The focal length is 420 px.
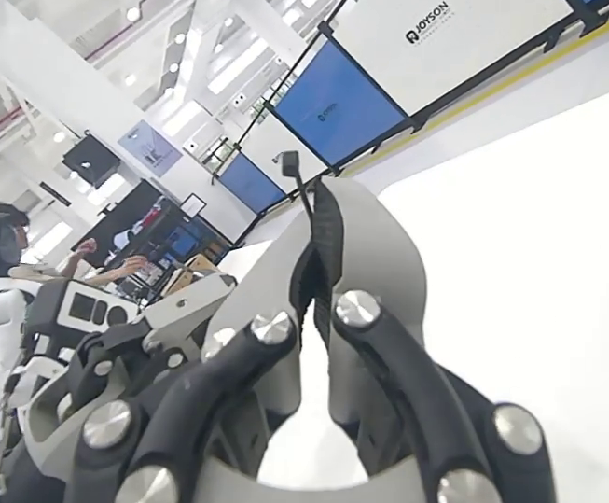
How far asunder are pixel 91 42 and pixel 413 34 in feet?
13.346

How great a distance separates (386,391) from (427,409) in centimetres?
1.1

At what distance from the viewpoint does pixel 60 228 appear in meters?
5.508

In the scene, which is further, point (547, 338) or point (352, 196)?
point (547, 338)

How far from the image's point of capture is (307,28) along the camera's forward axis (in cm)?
556.1

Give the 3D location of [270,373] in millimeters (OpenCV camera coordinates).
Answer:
(-6, 23, 85)

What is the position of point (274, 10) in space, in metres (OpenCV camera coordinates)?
(-0.387, -3.307, 5.391)

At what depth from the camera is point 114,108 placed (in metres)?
3.495

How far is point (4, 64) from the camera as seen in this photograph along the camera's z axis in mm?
3215

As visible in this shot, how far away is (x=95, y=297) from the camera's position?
320 mm

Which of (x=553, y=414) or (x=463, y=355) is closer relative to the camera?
(x=553, y=414)

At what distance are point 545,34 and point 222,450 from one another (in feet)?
7.418

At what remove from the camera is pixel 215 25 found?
17.336 feet

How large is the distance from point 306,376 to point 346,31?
238.3cm

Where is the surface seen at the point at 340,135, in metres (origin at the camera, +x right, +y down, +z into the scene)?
(0.303, -0.922, 3.175)

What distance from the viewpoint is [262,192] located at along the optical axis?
4.396 metres

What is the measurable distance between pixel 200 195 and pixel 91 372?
3.766 meters

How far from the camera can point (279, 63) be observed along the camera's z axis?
5.768 meters

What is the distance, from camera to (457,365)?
327 millimetres

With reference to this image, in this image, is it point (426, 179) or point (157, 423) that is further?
point (426, 179)

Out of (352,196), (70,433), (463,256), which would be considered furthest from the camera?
(463,256)

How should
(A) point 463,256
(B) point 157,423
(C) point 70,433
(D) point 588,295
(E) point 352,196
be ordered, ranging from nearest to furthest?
1. (B) point 157,423
2. (E) point 352,196
3. (C) point 70,433
4. (D) point 588,295
5. (A) point 463,256

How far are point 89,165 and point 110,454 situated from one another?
12.979ft
